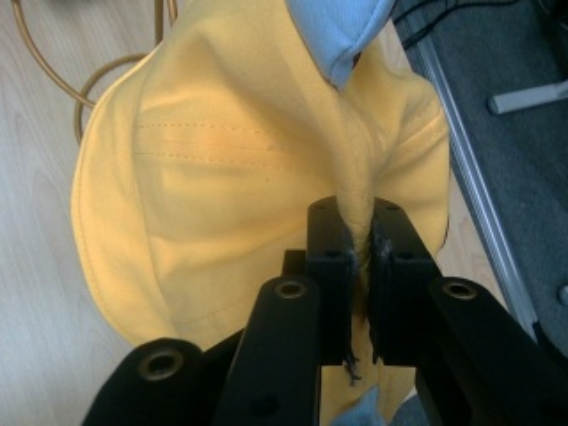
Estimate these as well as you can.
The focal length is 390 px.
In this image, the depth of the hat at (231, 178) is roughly 0.130 meters.
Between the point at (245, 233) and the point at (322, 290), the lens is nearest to the point at (322, 290).
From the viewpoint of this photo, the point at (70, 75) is 0.410 meters away.
